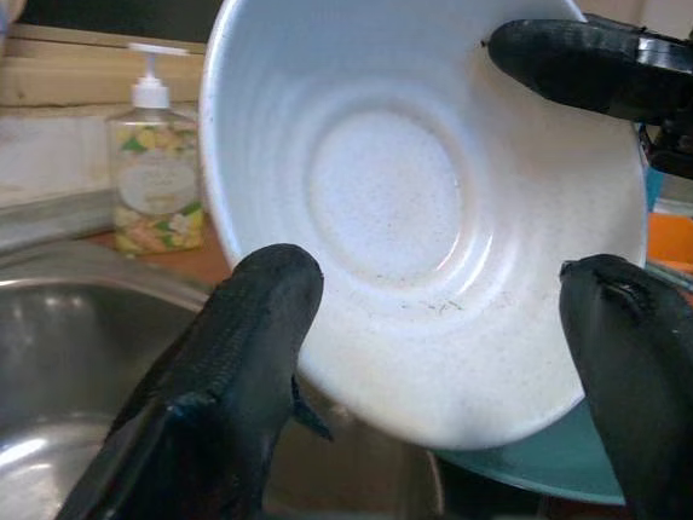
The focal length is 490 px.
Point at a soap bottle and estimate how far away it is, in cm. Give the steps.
Pixel: (151, 185)
Edges: (145, 44), (160, 250)
Apparent span = √((160 - 145)² + (250 - 44)²) = 207 px
True span ≈ 17.9 cm
Depth = focal length × true span / apparent span = 490 × 17.9 / 207 = 42.4 cm
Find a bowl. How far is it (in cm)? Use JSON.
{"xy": [398, 185], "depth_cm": 20.2}
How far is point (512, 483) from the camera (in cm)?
19.2
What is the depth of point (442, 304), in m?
0.20
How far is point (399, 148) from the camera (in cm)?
20.2
